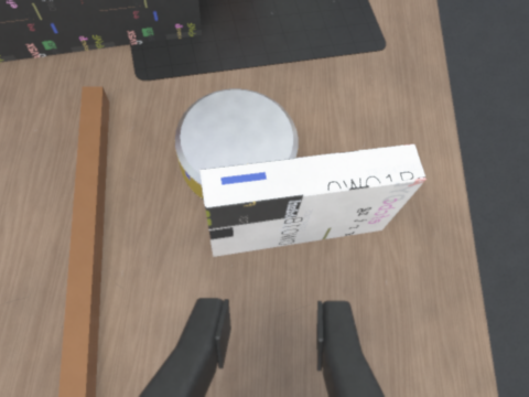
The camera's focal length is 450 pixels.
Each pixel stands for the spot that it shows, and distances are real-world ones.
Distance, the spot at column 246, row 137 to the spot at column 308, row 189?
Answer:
Around 0.09 m
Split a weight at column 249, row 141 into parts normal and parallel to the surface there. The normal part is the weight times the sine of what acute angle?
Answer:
Around 90°
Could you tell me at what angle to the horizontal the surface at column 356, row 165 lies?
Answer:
Around 0°
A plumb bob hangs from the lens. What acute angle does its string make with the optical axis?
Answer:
Around 24°
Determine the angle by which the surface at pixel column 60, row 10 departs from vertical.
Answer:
Around 0°
